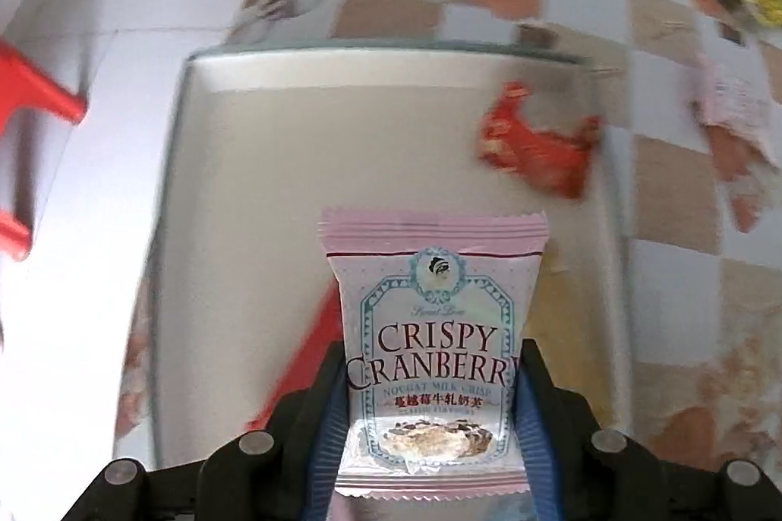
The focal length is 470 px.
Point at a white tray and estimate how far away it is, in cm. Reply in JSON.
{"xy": [260, 144], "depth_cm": 23.1}
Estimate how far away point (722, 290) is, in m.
0.236
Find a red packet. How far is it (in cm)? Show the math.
Position in the image: (537, 148)
Endpoints: (484, 116), (590, 164)
Size in the image = √((590 − 484)² + (164 − 116)²) = 116 px
Real size ≈ 5.7 cm
Distance from the camera = focal length × real size ÷ size in the image = 470 × 5.7 ÷ 116 = 23.1 cm
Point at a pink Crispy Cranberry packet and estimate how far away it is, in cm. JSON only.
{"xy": [435, 326], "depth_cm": 10.8}
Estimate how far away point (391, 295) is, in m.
0.108
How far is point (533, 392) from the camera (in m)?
0.094
